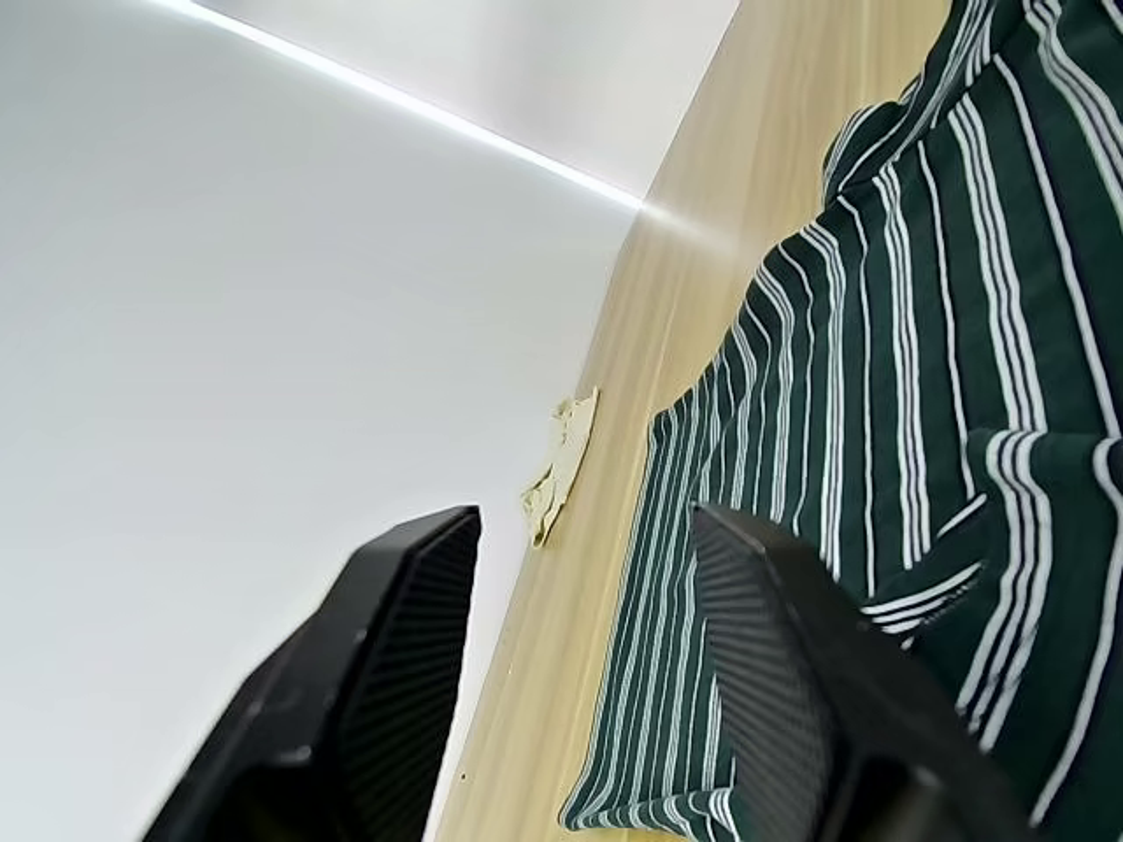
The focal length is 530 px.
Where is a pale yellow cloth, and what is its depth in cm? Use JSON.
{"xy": [571, 428], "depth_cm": 74.0}
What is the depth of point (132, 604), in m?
0.591
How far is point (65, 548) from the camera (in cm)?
58.6
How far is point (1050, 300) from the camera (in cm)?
14.3
